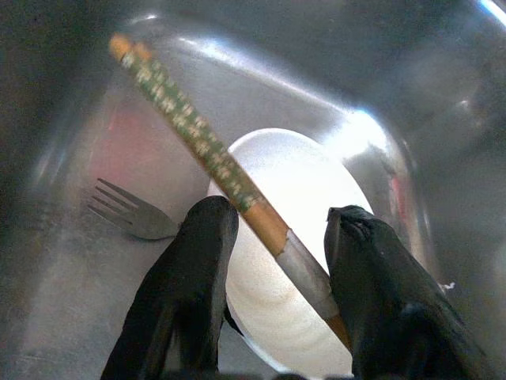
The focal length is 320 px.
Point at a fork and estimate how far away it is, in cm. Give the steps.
Location: (137, 217)
Endpoints: (123, 230), (140, 199)
Apparent span = sqrt((140 - 123)**2 + (230 - 199)**2) = 35 px
True span ~ 2.2 cm
Depth = focal length * true span / apparent span = 320 * 2.2 / 35 = 20.1 cm
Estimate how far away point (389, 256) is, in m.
0.070
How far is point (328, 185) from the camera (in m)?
0.266
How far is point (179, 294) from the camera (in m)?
0.060
